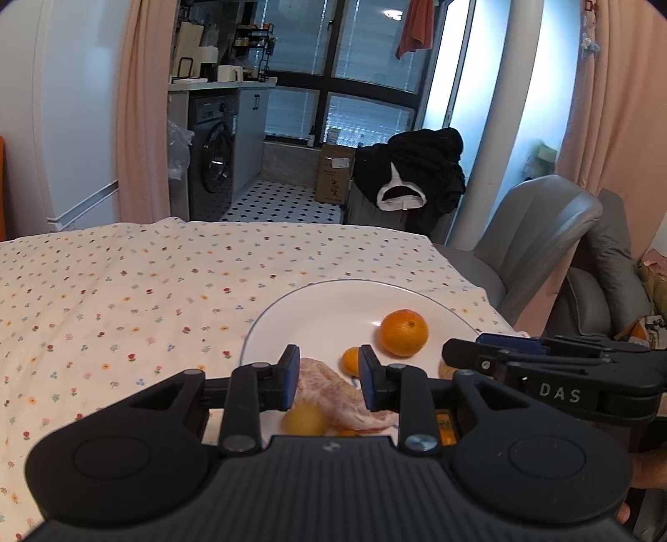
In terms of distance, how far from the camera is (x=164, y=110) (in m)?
0.91

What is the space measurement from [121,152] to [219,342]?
3.277ft

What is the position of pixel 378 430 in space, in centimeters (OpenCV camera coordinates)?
(3.3, 10.2, 19.1)

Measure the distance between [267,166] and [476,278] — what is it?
7.069 ft

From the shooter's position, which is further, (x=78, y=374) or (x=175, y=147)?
(x=175, y=147)

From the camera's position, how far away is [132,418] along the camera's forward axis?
0.06 metres

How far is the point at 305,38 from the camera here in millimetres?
2042

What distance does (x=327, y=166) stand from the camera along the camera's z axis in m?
2.28

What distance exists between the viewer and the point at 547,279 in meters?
0.95

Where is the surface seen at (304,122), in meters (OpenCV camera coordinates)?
(-0.222, -1.363, 2.463)

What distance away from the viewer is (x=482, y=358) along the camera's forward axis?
160 mm

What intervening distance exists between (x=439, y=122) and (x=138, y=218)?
1.80 metres

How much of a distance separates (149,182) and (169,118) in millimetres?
423

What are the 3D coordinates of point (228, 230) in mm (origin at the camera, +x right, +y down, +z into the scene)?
(-139, -67, 405)

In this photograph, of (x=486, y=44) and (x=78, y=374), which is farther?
(x=486, y=44)

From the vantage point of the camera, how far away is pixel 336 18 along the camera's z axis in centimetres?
188.7

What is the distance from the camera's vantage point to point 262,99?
210.1cm

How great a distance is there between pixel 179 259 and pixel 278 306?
160mm

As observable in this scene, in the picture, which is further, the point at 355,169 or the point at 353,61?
the point at 353,61

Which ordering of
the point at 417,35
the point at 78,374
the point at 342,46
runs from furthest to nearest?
the point at 342,46
the point at 417,35
the point at 78,374

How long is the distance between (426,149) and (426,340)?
976 millimetres

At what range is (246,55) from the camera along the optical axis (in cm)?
206.6

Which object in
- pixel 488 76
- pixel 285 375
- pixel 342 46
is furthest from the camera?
pixel 342 46
